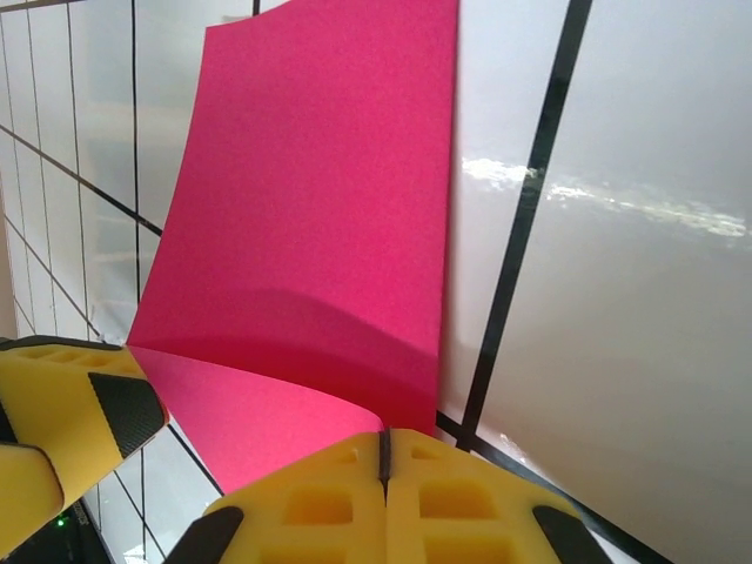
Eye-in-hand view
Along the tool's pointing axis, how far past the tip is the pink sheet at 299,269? Only counting the approach direction, the pink sheet at 299,269 is forward of the fingertip plane by 0.047 m.
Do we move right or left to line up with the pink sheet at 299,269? Compared with the jaws, the pink sheet at 299,269 is off to the left.
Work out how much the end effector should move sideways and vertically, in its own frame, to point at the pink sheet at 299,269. To center the pink sheet at 299,269 on the tool axis, the gripper moves 0.023 m left and 0.020 m up.
